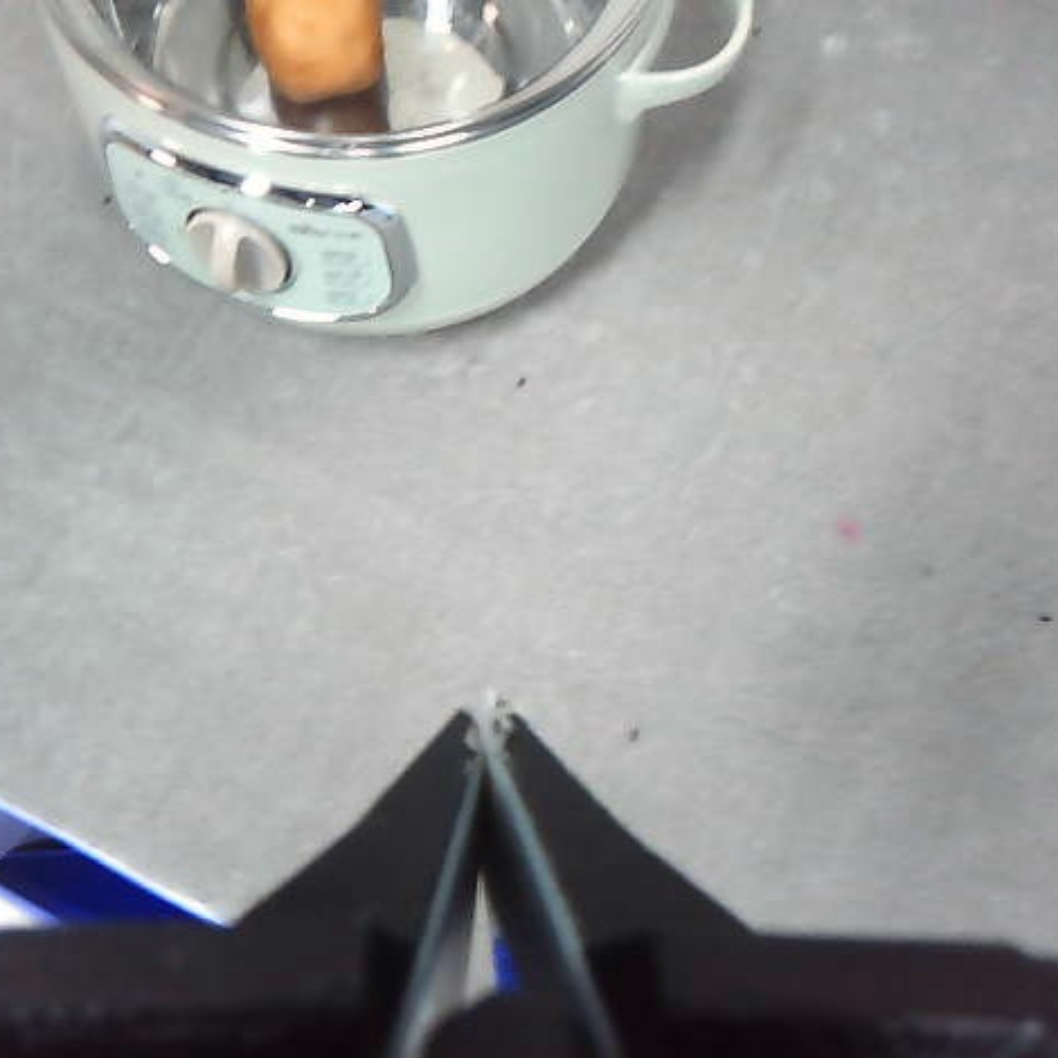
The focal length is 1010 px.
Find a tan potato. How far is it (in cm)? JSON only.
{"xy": [320, 46], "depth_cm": 40.3}
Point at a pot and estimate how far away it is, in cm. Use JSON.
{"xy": [410, 203], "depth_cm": 35.8}
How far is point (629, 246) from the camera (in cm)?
48.9
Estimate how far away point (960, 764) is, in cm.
41.6
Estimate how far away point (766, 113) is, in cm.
51.6
